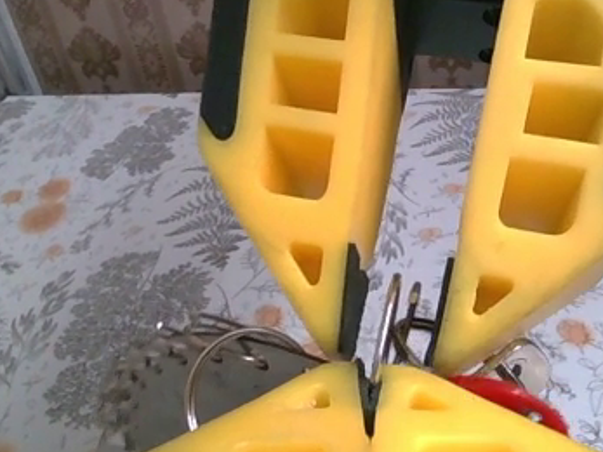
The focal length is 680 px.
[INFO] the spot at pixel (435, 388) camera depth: 8.3 centimetres
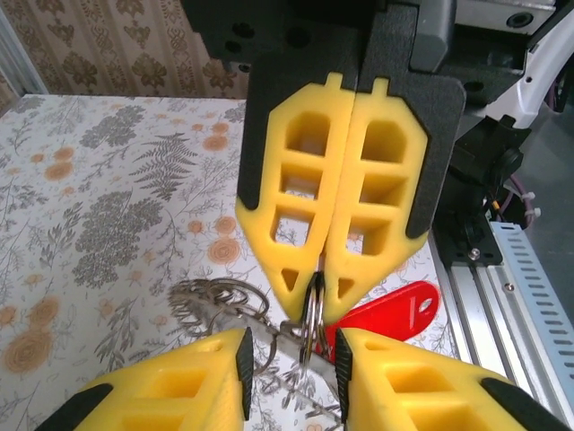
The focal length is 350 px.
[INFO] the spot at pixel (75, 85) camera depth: 72.0 centimetres
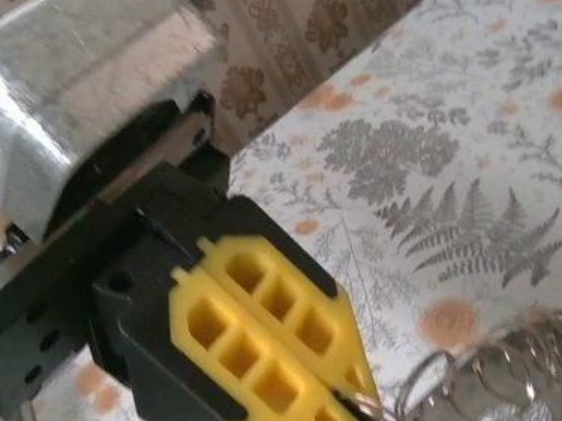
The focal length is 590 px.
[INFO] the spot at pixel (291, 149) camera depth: 65.2 centimetres
